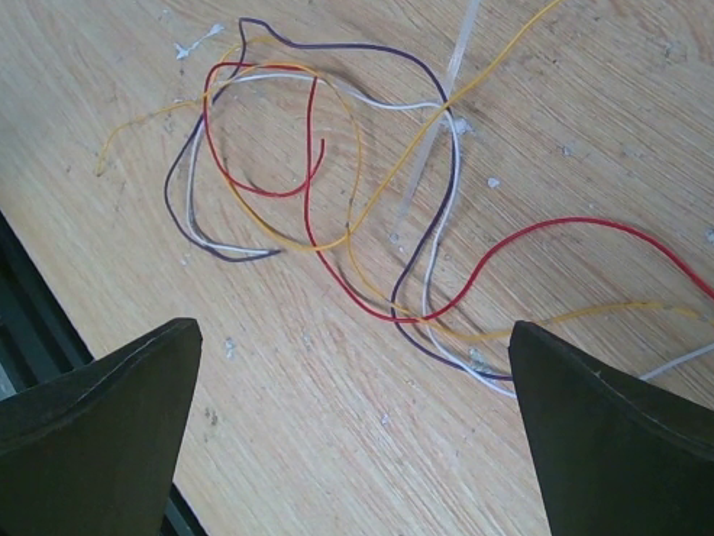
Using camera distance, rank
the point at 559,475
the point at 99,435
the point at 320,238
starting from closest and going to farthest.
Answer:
the point at 99,435
the point at 559,475
the point at 320,238

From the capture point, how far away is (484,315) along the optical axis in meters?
0.255

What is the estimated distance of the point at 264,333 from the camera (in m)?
0.308

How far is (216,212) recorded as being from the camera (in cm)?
33.7

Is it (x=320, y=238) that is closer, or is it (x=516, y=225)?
(x=516, y=225)

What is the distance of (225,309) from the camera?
32.2 centimetres

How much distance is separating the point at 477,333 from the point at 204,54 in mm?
249

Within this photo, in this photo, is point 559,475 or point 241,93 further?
point 241,93

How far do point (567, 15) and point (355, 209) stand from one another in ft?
0.447

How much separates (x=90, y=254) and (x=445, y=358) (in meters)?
0.254

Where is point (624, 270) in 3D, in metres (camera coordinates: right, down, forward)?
(0.111, 0.001, 0.232)

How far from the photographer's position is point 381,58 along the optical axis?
302mm

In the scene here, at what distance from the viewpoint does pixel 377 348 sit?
27.7 cm

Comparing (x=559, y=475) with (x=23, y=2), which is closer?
(x=559, y=475)

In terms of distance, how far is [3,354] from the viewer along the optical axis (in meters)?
0.403

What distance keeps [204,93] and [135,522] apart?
11.76 inches

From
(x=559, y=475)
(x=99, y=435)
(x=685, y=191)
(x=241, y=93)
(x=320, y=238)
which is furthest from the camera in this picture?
(x=241, y=93)

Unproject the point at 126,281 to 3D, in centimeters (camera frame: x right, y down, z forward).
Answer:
(-14.5, 0.9, 36.2)

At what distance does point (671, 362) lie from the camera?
0.219 m

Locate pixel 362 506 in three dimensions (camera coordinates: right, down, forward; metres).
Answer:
(0.003, 0.112, 0.267)

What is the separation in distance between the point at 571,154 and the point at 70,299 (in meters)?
0.325

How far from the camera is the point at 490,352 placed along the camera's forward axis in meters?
0.252

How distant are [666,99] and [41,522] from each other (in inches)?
10.13
